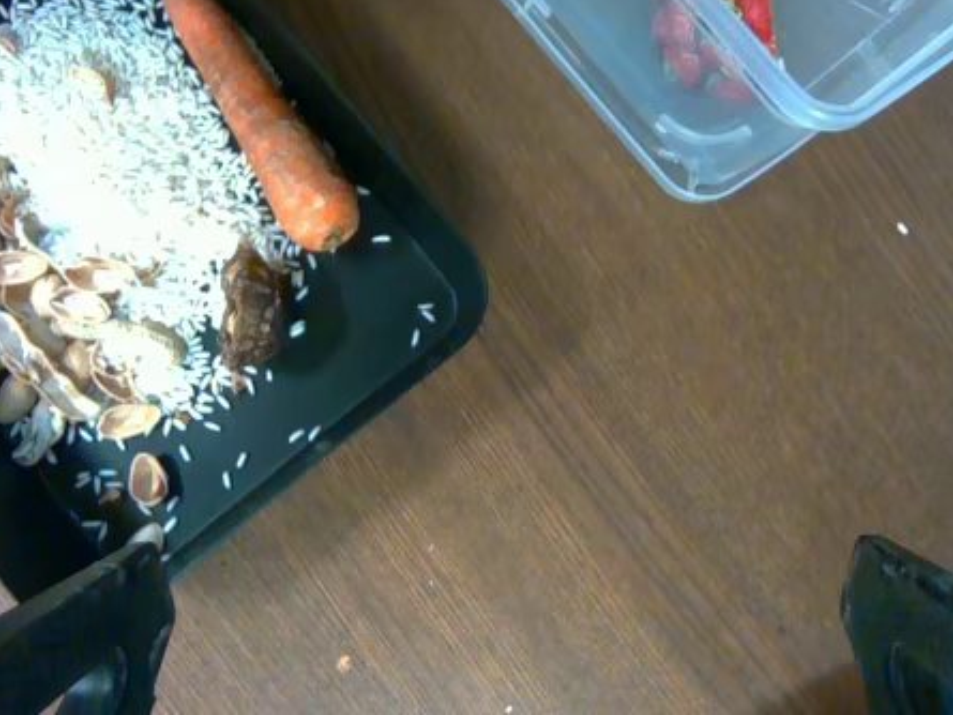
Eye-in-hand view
| fingertip-to-carrot near (309, 193) distance | 19.2 centimeters. |
| sideways move to the shallow black tray near (352, 364) | Left 6.3 centimeters. |
| end effector to the shallow black tray near (352, 364) axial | 17.1 centimeters. |
